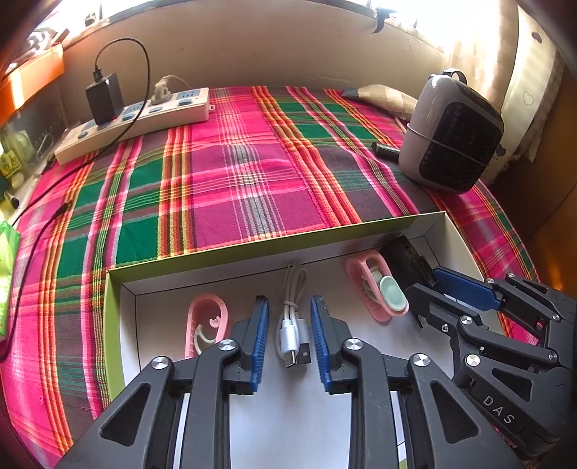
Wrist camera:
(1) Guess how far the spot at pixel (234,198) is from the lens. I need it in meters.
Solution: 0.171 m.
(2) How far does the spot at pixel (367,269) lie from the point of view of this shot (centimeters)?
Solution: 12.6 cm.
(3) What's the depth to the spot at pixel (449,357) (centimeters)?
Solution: 11.9 cm.
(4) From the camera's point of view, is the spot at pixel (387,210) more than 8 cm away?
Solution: Yes.
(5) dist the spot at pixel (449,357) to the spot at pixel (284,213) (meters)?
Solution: 0.174 m.
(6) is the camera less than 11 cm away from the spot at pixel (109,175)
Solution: No.
